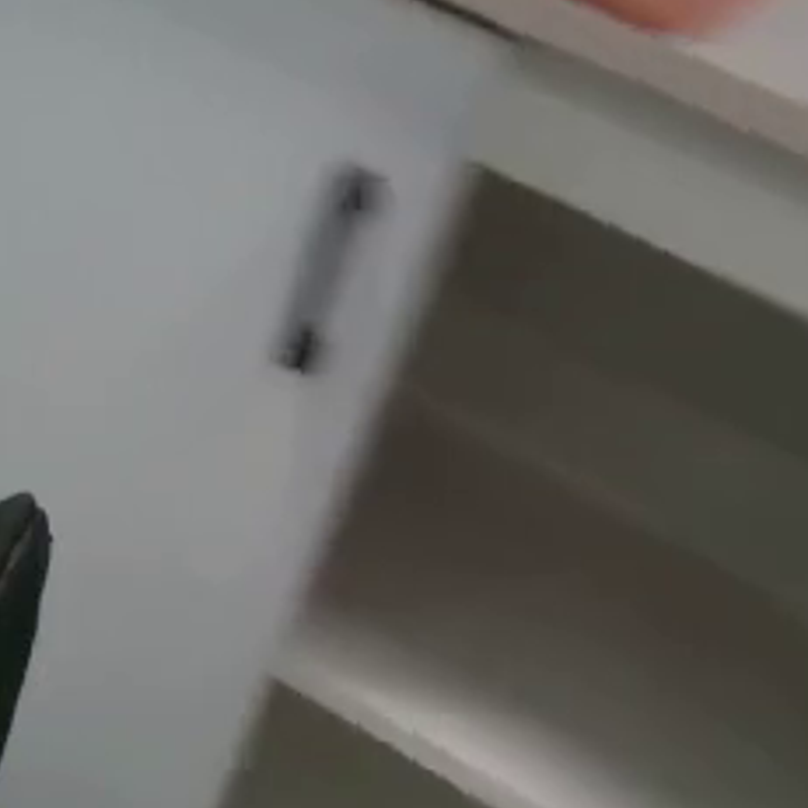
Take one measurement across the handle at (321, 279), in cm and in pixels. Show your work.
True size ≈ 10.0 cm
Opposite edges: (288, 364), (365, 169)
Apparent size = √((365 − 288)² + (364 − 169)²) = 210 px
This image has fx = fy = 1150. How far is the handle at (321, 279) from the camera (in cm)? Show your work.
Depth = focal length × true size ÷ apparent size = 1150 × 10.0 ÷ 210 = 54.8 cm
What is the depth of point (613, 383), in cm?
92.7
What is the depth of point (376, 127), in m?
0.523
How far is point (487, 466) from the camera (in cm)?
90.4
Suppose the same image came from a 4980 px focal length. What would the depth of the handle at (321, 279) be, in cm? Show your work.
Depth = focal length × true size ÷ apparent size = 4980 × 10.0 ÷ 210 = 237.1 cm
